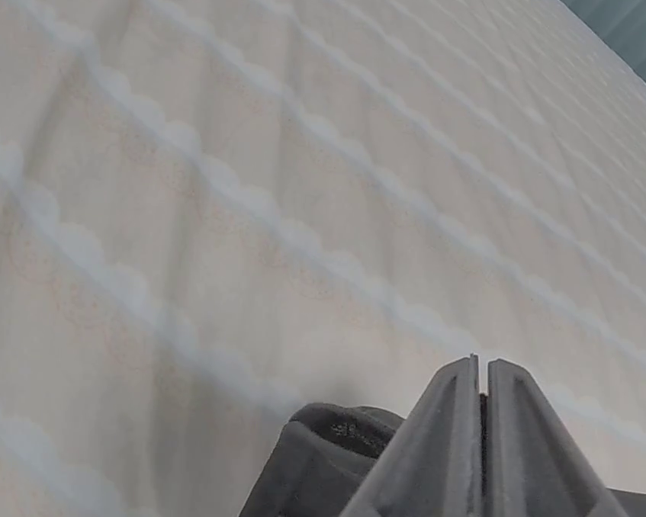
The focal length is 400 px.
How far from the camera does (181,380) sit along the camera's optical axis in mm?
178

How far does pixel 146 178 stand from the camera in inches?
8.12

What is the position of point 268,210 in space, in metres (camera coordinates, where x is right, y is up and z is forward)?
(-0.030, 0.025, 0.225)

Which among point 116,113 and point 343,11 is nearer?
point 116,113

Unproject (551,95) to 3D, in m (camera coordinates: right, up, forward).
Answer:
(0.301, 0.219, 0.444)

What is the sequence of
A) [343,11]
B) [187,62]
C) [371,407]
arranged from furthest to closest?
[343,11]
[187,62]
[371,407]

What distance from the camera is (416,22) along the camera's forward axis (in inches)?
14.86

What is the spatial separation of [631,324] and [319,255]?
0.295 meters

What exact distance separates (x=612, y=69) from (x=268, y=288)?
96.5 centimetres

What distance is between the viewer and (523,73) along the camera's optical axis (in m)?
0.435

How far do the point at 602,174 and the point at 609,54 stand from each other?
690 millimetres

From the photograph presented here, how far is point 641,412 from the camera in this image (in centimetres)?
25.1

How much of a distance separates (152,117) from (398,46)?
242 millimetres

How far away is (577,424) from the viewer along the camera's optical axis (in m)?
0.230

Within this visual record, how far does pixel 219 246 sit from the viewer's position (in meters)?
0.208

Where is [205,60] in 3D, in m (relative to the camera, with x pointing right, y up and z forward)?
(-0.084, 0.122, 0.248)

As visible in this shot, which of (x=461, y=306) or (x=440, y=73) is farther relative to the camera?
(x=440, y=73)

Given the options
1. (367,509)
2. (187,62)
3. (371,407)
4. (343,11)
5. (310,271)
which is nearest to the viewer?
(367,509)

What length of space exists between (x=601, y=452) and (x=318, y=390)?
203 mm

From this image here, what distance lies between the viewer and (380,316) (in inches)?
8.78

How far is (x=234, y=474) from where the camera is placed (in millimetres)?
169

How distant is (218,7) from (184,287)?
212 millimetres

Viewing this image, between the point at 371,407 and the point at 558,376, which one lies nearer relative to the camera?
the point at 371,407
